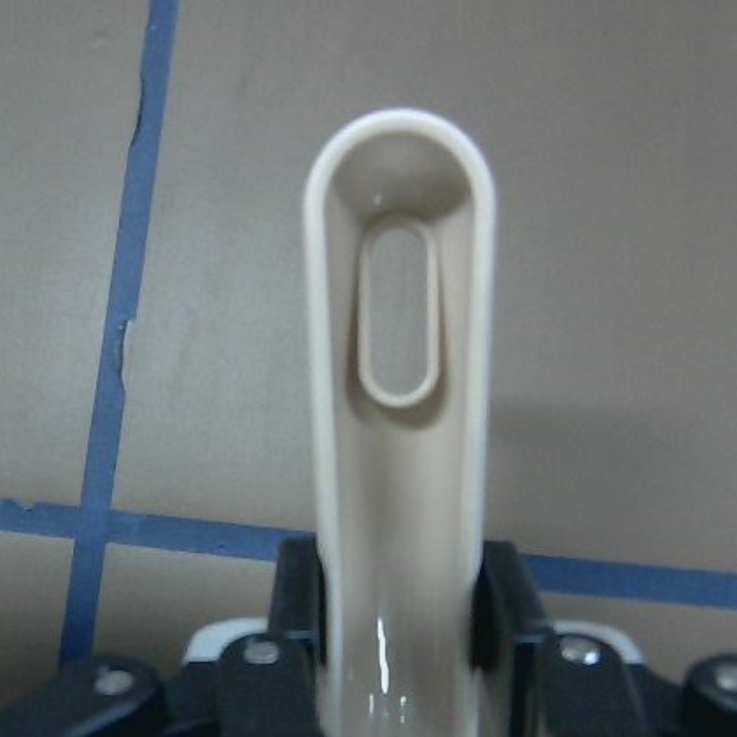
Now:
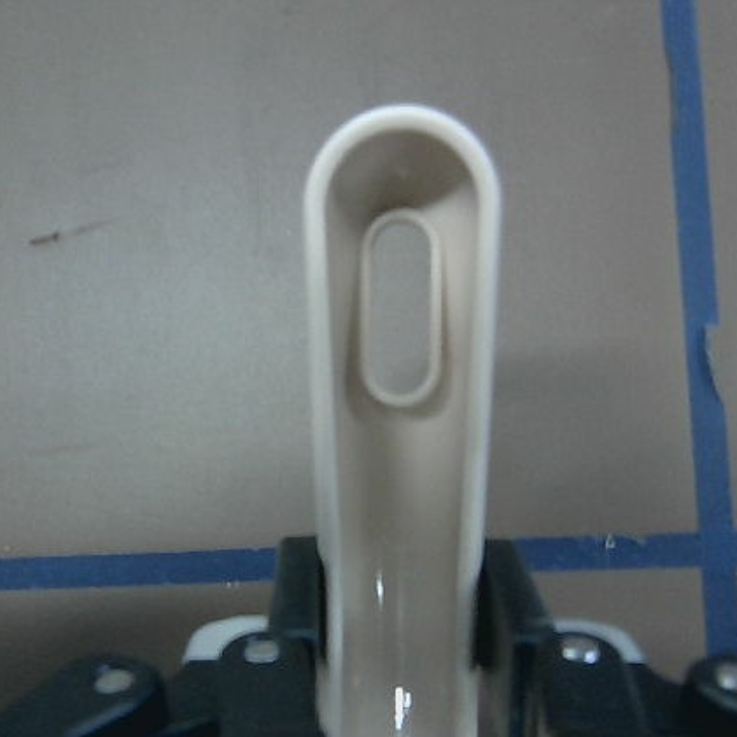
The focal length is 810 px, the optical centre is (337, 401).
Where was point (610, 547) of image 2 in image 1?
[20, 512]
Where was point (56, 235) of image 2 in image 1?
out of view
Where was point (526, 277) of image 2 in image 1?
[10, 266]
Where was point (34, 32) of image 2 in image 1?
out of view
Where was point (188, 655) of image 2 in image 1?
on the gripper
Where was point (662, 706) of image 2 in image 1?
on the gripper
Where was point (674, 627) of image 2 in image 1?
[56, 593]
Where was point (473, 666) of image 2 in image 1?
moved
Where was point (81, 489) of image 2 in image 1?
out of view
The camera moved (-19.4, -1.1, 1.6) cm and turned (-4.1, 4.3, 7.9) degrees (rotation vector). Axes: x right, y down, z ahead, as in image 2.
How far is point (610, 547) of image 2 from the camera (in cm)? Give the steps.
In image 1: (20, 512)
Lens distortion: small
With the camera's turn undone = (20, 512) rotated by (4.1, -4.3, -7.9) degrees = (-34, 504)
Parallax in x = -34 - 610 = -644 px
Pixels from centre = -34 - 337 = -371 px
Depth = (focal length × move right - pixels from centre × move ahead) / parallax = (810 × (-19.4) - (-371) × 1.6) / (-644) = (-15714 - (-593.6)) / (-644) = -15120.4 / (-644) = 23.5 cm
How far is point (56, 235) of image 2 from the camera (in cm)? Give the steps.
In image 1: out of view, so can't triangulate
Estimated depth ≈ 26.1 cm
